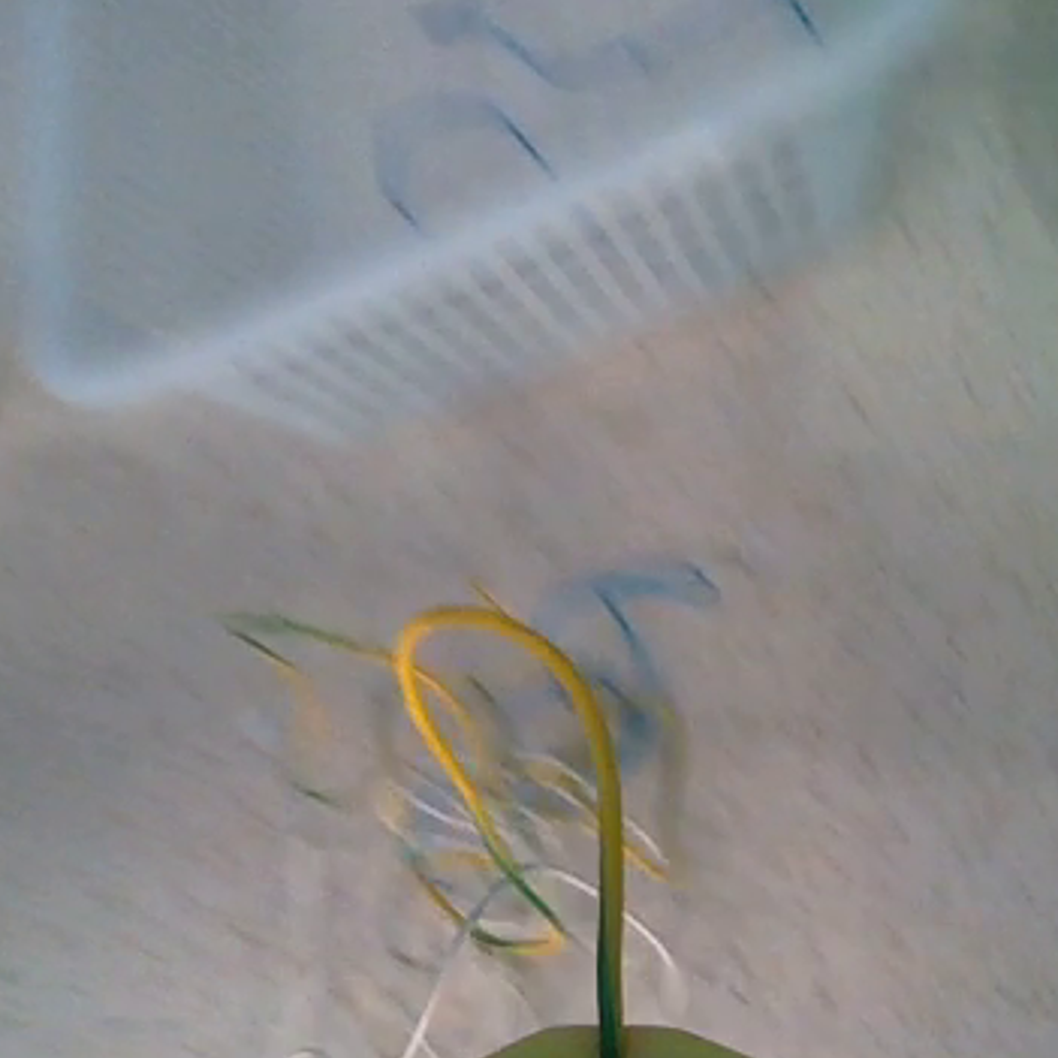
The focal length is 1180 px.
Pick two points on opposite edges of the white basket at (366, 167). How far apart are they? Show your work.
Real span ≈ 24.6 cm
Opposite edges: (34, 176), (878, 176)
Apparent span = 878 − 34 = 844 px
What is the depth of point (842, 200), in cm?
33.0
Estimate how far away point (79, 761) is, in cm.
40.3
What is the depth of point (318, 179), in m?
0.451
